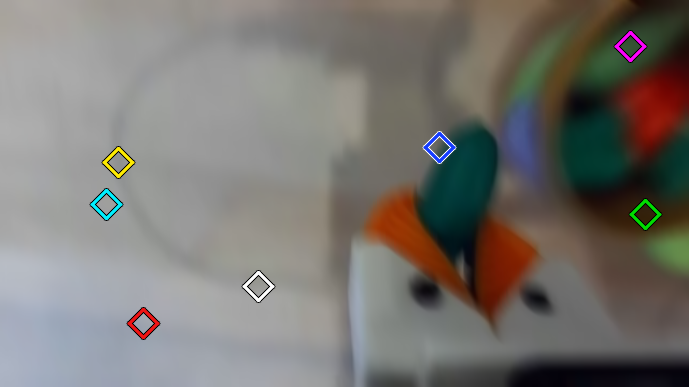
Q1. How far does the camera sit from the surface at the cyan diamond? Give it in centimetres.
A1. 31.7 centimeters

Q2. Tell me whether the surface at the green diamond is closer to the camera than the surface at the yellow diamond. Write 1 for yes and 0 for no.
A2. 1

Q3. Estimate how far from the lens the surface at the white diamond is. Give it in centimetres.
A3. 34.0 centimeters

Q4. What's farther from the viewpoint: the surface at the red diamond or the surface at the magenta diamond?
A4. the surface at the red diamond

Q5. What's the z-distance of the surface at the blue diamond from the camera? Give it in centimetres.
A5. 31.1 centimeters

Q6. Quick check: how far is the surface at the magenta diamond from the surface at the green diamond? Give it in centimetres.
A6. 10.9 centimeters

